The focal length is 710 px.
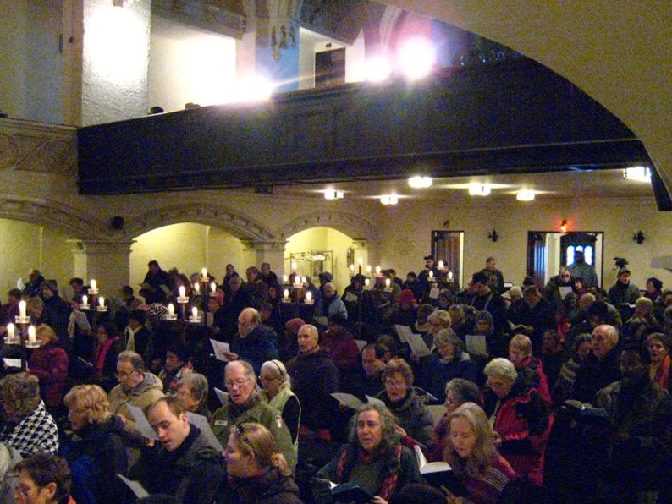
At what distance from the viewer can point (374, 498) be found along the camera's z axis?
3398mm

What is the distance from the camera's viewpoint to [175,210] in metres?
14.8

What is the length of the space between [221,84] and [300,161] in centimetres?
1013

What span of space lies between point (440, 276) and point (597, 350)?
30.0 feet

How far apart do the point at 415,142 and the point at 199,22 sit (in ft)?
35.1

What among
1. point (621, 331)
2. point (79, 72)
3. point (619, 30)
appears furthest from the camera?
point (79, 72)

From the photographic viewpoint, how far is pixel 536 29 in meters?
2.39

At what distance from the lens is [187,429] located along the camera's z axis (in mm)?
3778

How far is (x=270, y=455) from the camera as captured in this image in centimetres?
317

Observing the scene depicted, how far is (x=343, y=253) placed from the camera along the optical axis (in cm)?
2096

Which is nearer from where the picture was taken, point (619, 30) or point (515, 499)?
point (619, 30)

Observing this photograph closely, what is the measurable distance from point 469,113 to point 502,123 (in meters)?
0.43

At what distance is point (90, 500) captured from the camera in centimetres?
368

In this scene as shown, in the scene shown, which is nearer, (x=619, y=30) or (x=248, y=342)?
(x=619, y=30)

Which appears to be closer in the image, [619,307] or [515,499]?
[515,499]

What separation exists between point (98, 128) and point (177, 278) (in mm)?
3012

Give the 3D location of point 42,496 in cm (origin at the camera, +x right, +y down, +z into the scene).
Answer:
(-120, 100, 294)

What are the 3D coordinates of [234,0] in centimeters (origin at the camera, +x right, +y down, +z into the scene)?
(-239, -590, 1691)

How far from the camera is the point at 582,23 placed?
2.30 metres

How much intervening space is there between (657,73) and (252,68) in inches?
603

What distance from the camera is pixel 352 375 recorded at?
22.8 ft

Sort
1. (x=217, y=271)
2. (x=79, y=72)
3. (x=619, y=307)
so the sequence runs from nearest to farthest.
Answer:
(x=619, y=307) → (x=79, y=72) → (x=217, y=271)

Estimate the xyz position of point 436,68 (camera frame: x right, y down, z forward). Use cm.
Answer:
(102, -188, 729)
